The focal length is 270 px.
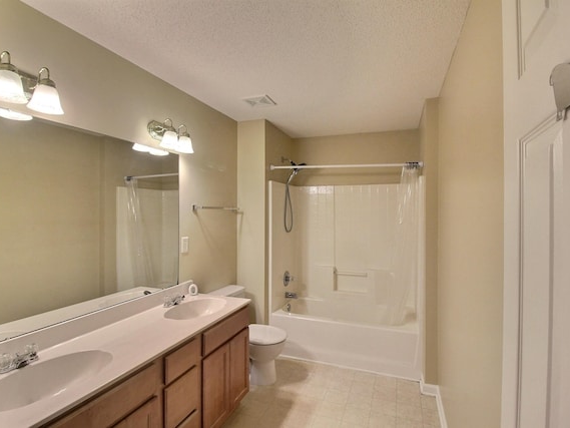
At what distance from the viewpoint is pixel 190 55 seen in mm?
1771

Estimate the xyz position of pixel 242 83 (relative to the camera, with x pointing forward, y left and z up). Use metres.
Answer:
(2.12, 0.33, 1.03)

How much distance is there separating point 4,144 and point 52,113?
0.86 feet

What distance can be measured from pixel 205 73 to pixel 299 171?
1.88 metres

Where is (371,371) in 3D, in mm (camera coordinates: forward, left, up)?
(2596, -843, -1533)

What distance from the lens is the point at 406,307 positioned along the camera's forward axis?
2876 mm

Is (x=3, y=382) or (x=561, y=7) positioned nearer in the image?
(x=561, y=7)

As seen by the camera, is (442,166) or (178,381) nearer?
(178,381)

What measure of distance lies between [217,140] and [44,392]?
85.0 inches

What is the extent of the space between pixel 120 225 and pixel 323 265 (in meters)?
2.40

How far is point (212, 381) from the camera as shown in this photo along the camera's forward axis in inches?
67.8

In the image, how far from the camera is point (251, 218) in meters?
2.94

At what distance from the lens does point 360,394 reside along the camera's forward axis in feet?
7.44

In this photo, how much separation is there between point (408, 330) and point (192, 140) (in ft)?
8.71

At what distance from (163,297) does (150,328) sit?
0.47 metres

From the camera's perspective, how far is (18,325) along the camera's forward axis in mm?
1298

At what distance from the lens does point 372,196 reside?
332cm

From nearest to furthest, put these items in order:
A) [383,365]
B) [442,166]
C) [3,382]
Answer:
1. [3,382]
2. [442,166]
3. [383,365]

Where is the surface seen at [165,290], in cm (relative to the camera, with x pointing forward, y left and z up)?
(207, 91, -58)

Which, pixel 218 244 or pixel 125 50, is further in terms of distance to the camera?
pixel 218 244

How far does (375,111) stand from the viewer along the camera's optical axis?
8.70ft

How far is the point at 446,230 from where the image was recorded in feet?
6.18

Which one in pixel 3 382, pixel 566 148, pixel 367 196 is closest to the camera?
pixel 566 148
